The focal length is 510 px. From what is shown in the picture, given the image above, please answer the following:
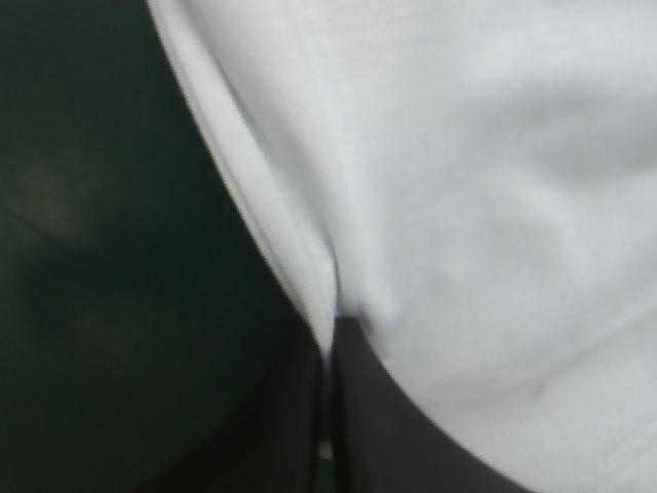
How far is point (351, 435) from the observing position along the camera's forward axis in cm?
7.2

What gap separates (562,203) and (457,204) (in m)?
0.03

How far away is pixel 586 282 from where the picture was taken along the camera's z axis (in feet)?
0.42

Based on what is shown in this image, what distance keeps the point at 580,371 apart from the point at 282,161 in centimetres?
9.6

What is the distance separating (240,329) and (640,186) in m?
0.10

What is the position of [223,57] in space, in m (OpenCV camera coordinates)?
(-0.020, -0.033, 0.103)

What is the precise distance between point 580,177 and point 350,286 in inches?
2.41

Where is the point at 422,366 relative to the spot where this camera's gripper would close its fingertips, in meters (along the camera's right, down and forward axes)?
(0.022, 0.004, 0.004)

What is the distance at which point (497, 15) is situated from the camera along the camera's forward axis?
0.360 feet

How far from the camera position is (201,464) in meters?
0.06

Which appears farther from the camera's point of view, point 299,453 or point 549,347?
point 549,347

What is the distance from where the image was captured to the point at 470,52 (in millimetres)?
110

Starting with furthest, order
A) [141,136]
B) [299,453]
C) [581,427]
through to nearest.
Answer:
[581,427]
[141,136]
[299,453]

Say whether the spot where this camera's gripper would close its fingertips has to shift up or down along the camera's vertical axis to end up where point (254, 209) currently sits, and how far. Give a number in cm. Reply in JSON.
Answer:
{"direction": "up", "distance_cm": 3.4}

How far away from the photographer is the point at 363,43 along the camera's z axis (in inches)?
4.23

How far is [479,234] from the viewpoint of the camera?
0.12 metres

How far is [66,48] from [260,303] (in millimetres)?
66

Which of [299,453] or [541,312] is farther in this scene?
[541,312]

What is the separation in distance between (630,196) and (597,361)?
4.4 cm

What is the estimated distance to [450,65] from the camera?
4.32 inches

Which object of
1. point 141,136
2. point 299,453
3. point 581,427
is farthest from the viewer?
point 581,427

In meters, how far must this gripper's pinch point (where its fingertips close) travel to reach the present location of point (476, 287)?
0.04

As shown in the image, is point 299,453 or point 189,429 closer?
point 299,453

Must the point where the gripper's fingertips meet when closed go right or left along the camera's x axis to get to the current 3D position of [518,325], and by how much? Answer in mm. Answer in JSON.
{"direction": "right", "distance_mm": 46}

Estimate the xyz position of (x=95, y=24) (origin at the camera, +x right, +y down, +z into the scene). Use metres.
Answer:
(-0.043, -0.038, 0.098)

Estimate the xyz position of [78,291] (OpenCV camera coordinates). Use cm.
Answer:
(-5.4, 1.5, 11.2)

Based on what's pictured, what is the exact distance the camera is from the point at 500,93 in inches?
4.38
